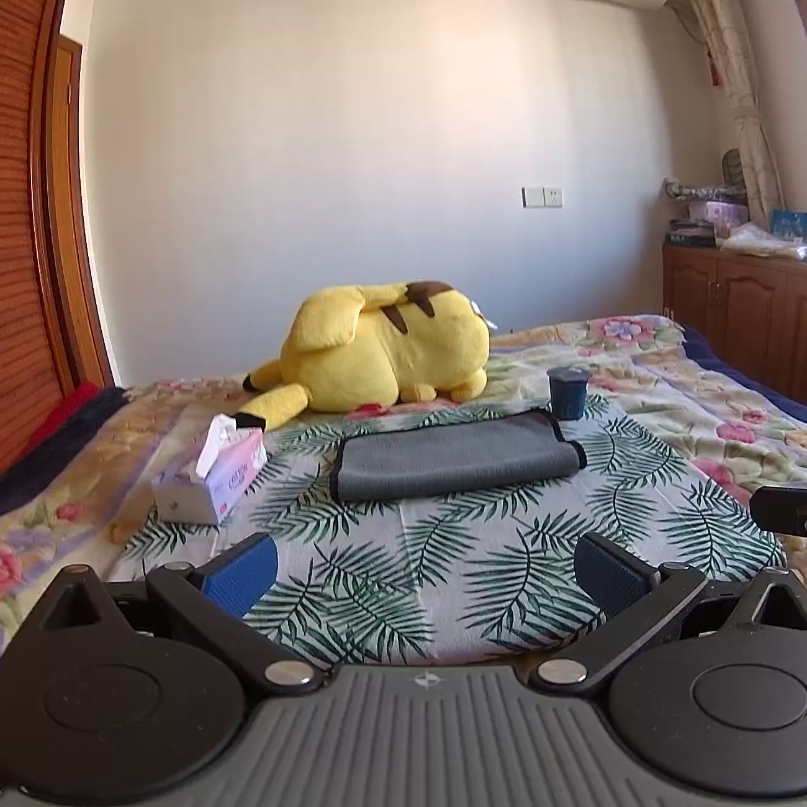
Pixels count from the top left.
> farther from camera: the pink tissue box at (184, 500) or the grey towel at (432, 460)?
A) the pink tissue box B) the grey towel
B
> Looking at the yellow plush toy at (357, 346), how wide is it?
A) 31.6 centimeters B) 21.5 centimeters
B
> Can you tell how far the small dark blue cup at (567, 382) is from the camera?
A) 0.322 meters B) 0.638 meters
B
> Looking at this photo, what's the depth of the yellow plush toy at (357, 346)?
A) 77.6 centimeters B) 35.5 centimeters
A
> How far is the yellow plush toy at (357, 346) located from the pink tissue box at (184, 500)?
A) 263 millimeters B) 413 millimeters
B
